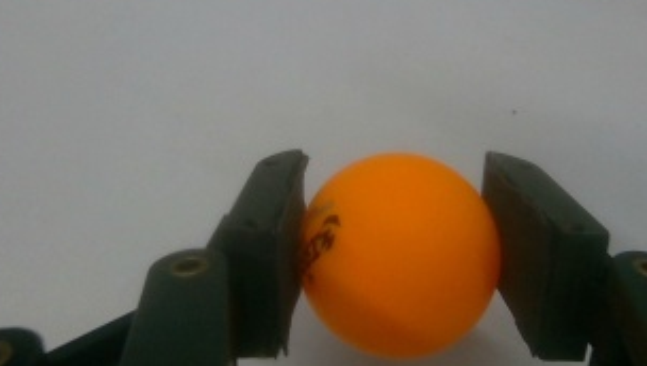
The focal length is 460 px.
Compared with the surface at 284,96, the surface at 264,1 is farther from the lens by 3.3 centimeters.
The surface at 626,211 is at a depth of 14.5 centimeters.
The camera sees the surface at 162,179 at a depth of 16.6 centimeters.
